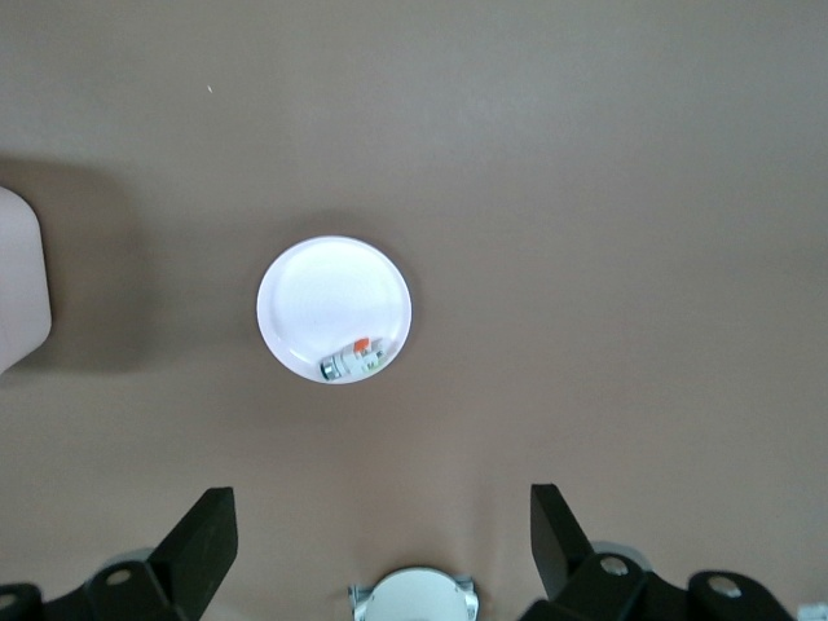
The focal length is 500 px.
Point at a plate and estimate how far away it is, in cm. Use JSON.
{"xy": [331, 291], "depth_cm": 61.0}
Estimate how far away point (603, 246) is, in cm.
61.6
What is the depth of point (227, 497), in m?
0.15
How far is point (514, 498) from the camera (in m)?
0.72
